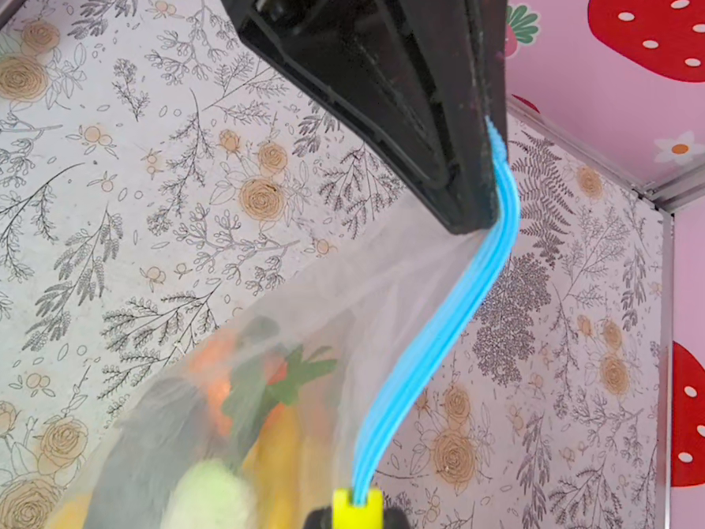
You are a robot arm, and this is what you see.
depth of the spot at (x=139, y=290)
That's 39.7 centimetres.
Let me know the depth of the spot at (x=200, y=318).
41.1 centimetres or so.
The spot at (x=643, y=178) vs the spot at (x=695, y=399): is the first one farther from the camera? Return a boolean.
true
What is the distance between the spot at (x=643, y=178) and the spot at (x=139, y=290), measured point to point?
About 66.8 centimetres.
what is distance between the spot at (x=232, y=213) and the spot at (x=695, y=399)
The distance is about 53.5 centimetres.
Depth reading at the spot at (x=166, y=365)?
About 39.1 centimetres from the camera.
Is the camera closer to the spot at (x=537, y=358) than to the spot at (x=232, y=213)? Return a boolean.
false
